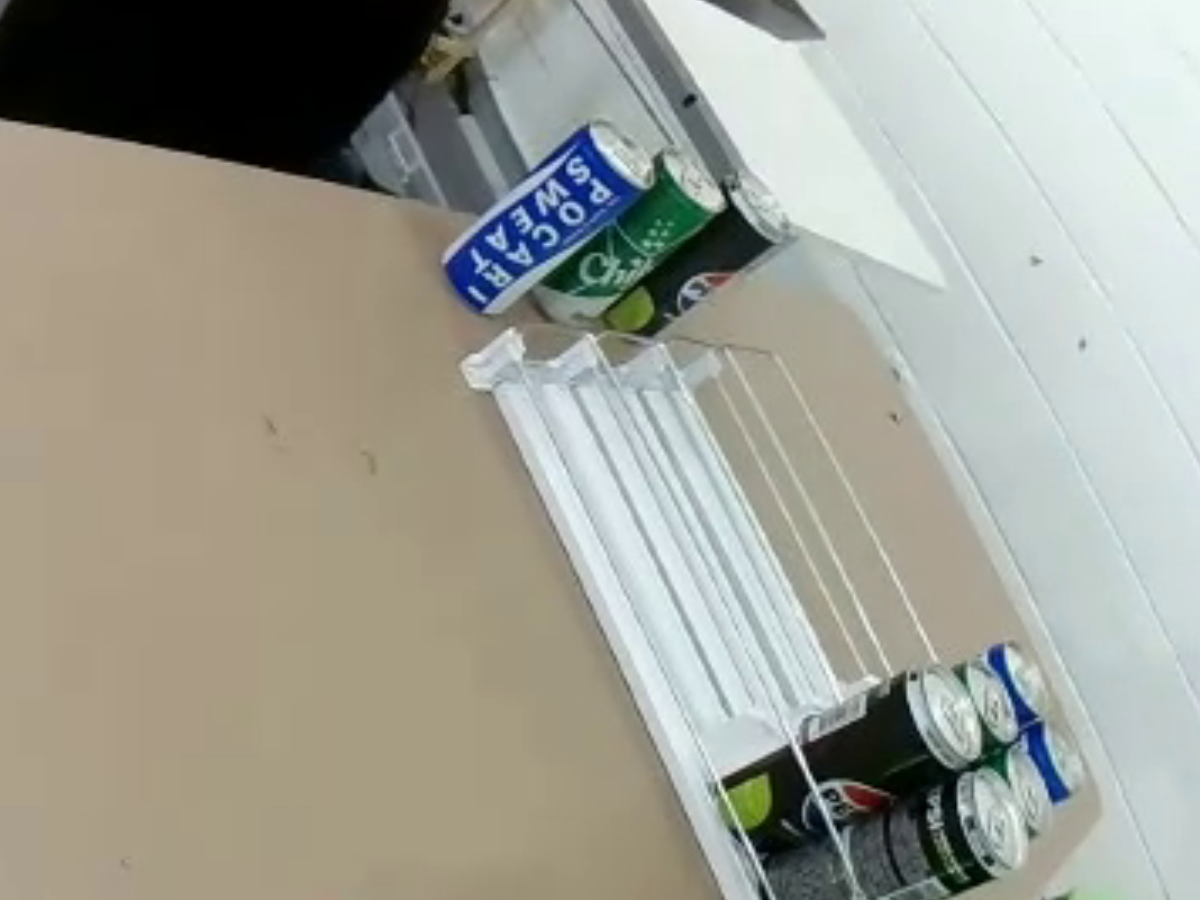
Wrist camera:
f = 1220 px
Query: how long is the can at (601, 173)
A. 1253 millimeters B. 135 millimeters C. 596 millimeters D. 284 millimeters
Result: B
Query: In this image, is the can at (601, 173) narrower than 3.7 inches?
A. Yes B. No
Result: A
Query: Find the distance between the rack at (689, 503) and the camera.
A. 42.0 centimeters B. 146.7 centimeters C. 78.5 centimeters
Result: C
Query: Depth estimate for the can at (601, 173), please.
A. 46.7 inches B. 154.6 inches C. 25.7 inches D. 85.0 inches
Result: C
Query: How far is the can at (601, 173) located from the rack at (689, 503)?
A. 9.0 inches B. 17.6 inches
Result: A
